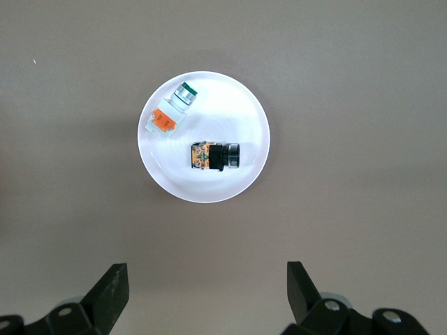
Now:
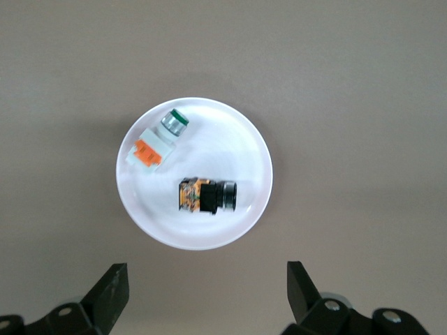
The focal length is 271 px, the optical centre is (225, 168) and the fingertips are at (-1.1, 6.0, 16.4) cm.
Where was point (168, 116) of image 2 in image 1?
[180, 88]
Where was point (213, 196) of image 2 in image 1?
[219, 155]
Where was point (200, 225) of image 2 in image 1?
[209, 181]
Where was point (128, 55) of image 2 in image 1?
[143, 38]
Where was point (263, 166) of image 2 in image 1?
[262, 129]
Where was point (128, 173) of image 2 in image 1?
[147, 139]
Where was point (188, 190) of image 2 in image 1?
[199, 150]
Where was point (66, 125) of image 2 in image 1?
[92, 101]
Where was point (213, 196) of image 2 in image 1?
[220, 155]
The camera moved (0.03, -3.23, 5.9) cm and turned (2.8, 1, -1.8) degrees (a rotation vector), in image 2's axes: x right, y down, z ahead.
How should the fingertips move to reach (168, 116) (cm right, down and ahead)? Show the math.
Match in image 1: (180, 88)
Lens distortion: small, but there's too little parallax to triangulate reliably
Depth by eye ~ 29.6 cm
Right of the camera = (x - centre x) * depth / focal length = (168 - 225) * 29.6 / 271 = -6.2 cm
Down from the camera = (y - centre y) * depth / focal length = (116 - 168) * 29.6 / 271 = -5.7 cm
From the fingertips = (right, down, depth) - fingertips = (-6.2, -5.7, 29.6) - (-1.1, 6.0, 16.4) = (-5.1, -11.7, 13.2) cm
Would closing now pinch that exact spot? no
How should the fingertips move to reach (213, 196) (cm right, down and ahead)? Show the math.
Match in image 1: (219, 155)
Lens distortion: small
Corrected for the turn = (219, 155) rotated by (-2.8, -1, 1.8) degrees = (214, 168)
Disparity in y = 168 - 196 = -28 px
Pixels from centre = 168 - 168 = 0 px
Depth = (focal length * move down - pixels from centre * move ahead) / disparity = (271 * (-3.23) - 0 * 5.9) / (-28) = (-875.33 - 0) / (-28) = -875.33 / (-28) = 31.3 cm
Right of the camera = (x - centre x) * depth / focal length = (213 - 225) * 31.3 / 271 = -1.4 cm
Down from the camera = (y - centre y) * depth / focal length = (196 - 168) * 31.3 / 271 = 3.2 cm
From the fingertips = (right, down, depth) - fingertips = (-1.4, 3.2, 31.3) - (-1.1, 6.0, 16.4) = (-0.3, -2.8, 14.9) cm
Would closing now pinch that exact spot? no
